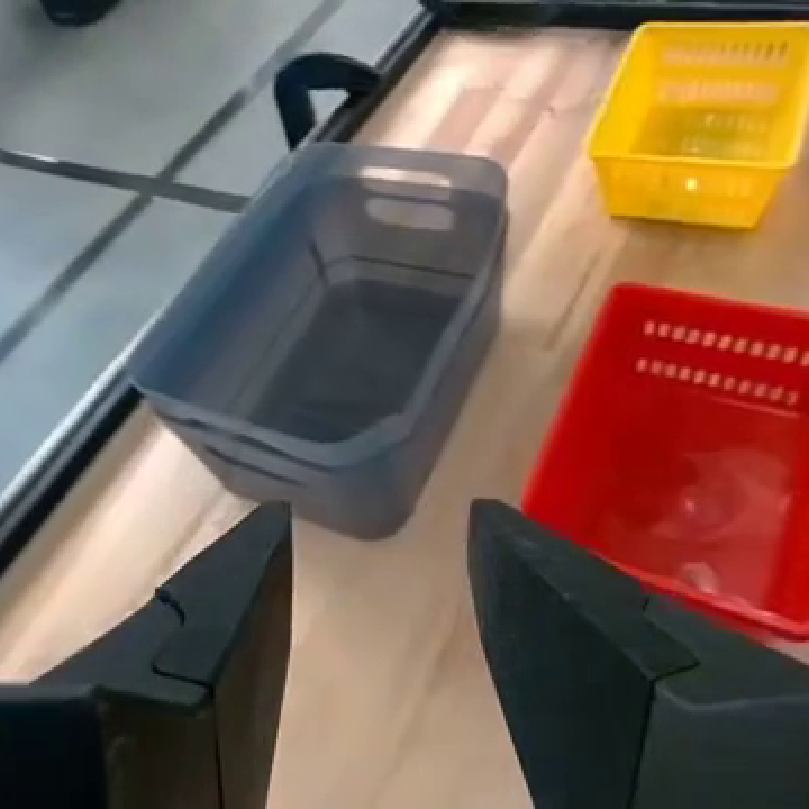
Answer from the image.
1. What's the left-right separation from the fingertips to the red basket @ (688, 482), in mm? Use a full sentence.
The lateral move that lines the hand up with the red basket @ (688, 482) is 169 millimetres right.
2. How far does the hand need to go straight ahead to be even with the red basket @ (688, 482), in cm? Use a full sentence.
Looking down the gripper's axis, the fingertips are behind the red basket @ (688, 482) by 22.7 centimetres.
